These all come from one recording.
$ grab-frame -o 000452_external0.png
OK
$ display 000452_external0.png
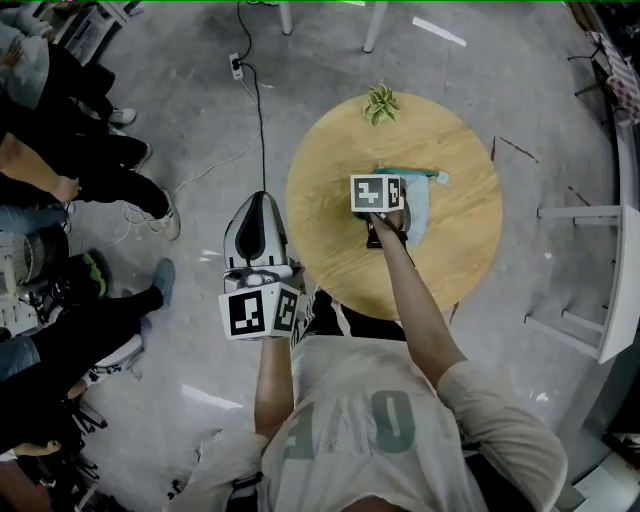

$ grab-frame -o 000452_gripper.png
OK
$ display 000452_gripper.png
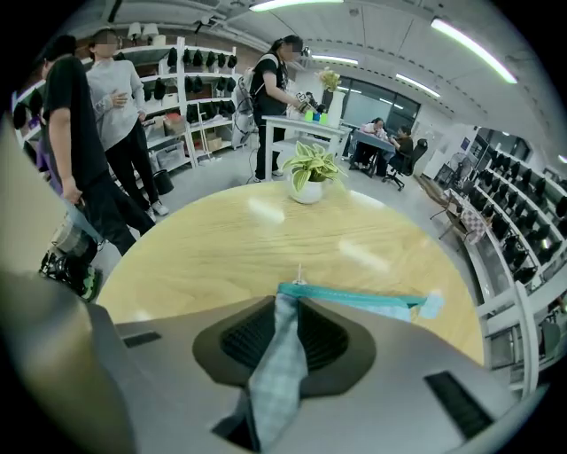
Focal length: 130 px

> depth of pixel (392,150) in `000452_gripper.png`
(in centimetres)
165cm
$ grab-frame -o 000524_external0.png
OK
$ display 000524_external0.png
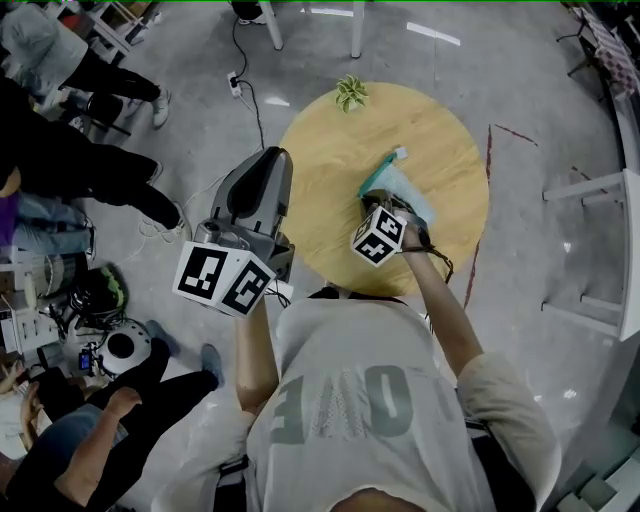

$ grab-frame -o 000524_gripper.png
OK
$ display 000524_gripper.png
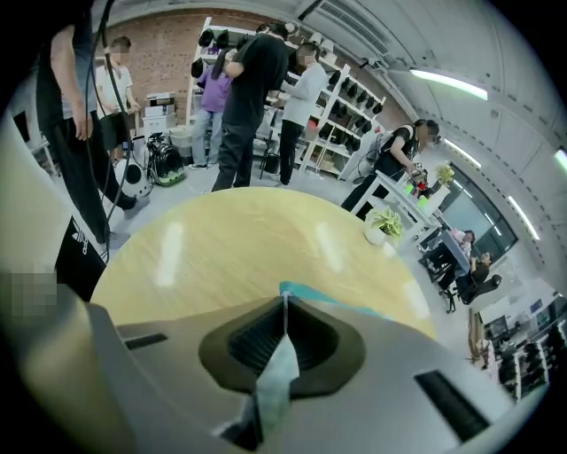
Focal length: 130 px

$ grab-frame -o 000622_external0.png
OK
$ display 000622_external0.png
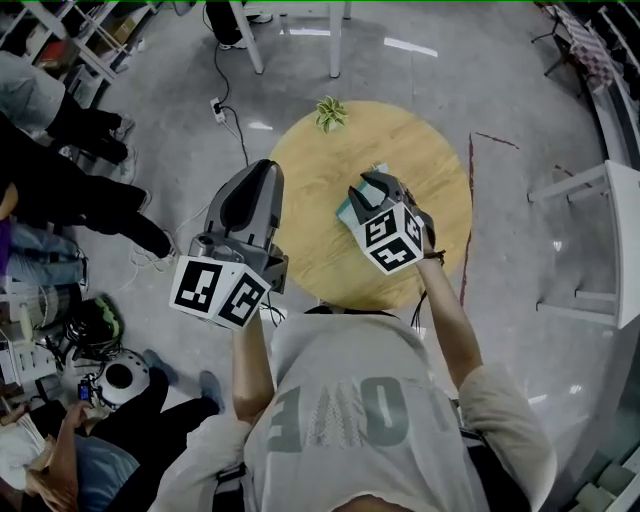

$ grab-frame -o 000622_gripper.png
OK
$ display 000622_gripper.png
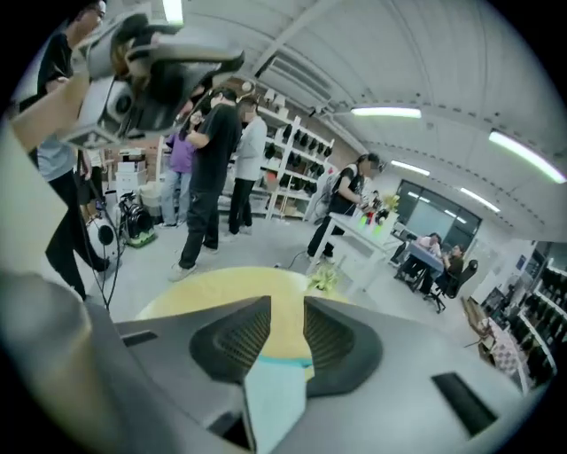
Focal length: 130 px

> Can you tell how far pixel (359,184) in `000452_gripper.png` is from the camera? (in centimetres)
201cm
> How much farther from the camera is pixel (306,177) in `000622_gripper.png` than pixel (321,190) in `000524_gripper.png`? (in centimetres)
58cm
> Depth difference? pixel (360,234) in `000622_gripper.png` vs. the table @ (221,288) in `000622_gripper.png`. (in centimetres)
68cm
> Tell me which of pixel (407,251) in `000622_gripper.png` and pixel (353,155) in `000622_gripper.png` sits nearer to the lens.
Pixel (407,251) in `000622_gripper.png`
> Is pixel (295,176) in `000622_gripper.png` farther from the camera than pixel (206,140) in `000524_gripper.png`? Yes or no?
Yes
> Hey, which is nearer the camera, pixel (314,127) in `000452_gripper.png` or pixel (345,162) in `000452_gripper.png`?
Pixel (314,127) in `000452_gripper.png`
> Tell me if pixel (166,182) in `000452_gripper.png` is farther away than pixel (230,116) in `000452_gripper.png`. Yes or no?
No
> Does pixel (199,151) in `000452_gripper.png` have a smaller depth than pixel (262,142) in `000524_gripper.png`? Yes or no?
No
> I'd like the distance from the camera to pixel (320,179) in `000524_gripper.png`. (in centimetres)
250cm
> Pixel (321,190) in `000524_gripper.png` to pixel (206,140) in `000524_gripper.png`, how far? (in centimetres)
197cm
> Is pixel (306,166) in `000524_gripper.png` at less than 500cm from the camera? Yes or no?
Yes
